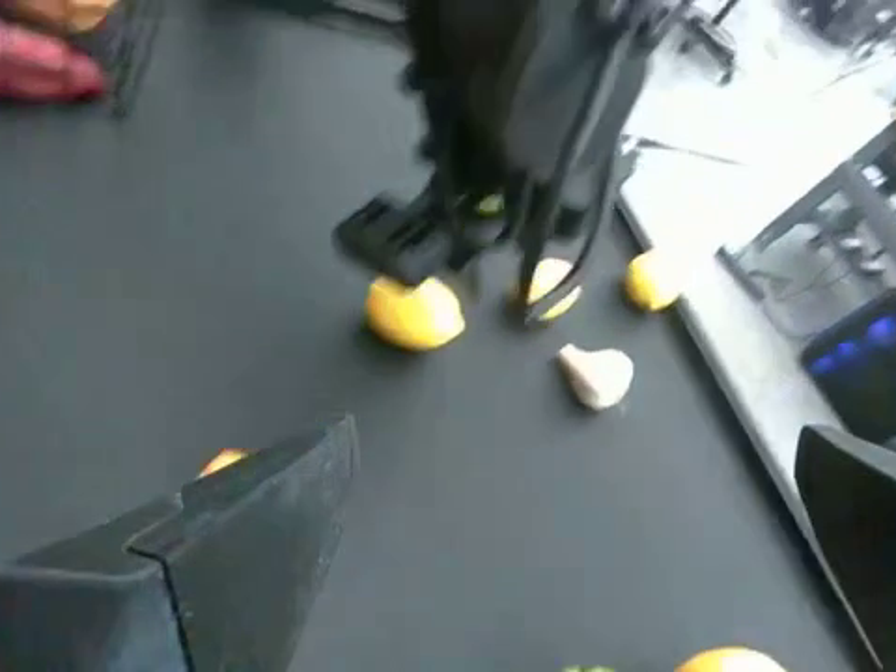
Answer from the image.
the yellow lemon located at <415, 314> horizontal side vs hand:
left
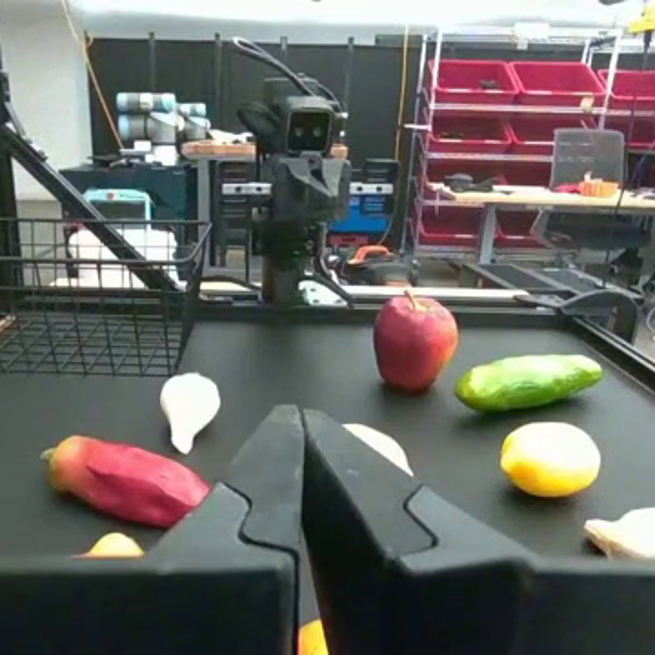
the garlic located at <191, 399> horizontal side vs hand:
left
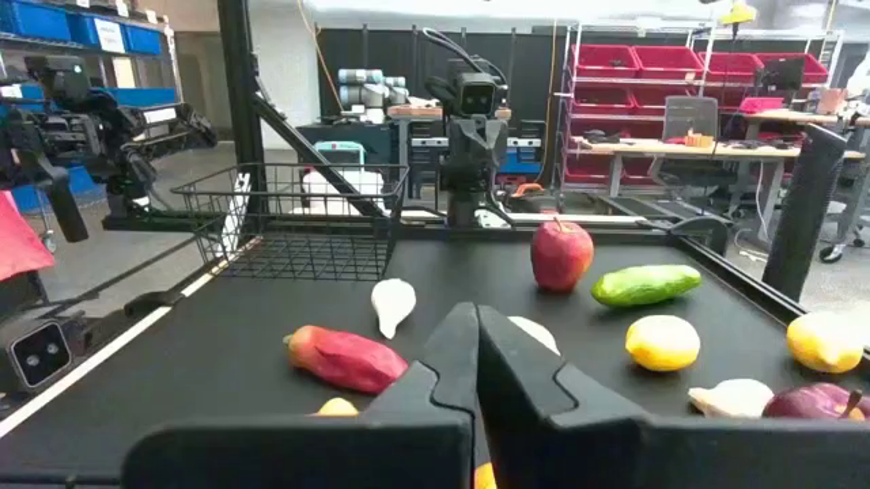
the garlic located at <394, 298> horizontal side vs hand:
left
